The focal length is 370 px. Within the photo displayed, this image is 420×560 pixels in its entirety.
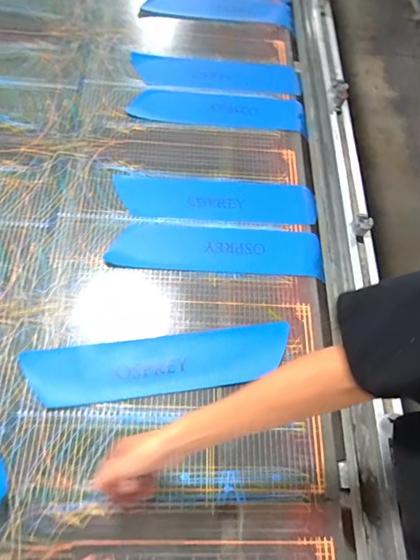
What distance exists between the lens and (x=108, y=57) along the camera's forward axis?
0.986 meters

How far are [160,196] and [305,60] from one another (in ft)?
2.192

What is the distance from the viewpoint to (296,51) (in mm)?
1116

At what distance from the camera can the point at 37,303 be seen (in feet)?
2.337

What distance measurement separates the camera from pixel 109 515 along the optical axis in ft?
1.903

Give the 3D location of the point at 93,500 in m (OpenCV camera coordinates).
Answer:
(-0.185, 0.350, 0.589)

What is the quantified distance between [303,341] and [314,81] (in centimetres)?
71.6

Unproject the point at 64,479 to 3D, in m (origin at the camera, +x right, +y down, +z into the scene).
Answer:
(-0.234, 0.322, 0.599)

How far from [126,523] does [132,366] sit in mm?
244

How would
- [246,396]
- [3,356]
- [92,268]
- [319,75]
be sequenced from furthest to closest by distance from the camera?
[319,75] → [92,268] → [3,356] → [246,396]

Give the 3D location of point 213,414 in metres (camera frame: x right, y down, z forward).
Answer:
(0.004, 0.170, 0.472)

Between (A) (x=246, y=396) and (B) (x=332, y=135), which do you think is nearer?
(A) (x=246, y=396)

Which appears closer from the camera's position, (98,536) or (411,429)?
(411,429)

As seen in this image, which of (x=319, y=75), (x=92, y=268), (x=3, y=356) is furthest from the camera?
(x=319, y=75)

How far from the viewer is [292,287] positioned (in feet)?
2.537

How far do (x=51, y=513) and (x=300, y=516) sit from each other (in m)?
0.394

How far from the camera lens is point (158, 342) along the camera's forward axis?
700 mm

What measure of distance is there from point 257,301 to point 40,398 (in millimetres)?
434

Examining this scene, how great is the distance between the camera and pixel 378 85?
2.171 m

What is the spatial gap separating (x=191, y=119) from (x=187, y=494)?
0.830 m

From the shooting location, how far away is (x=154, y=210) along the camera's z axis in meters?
0.819

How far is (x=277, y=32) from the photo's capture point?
1.088 metres

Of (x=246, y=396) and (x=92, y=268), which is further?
(x=92, y=268)
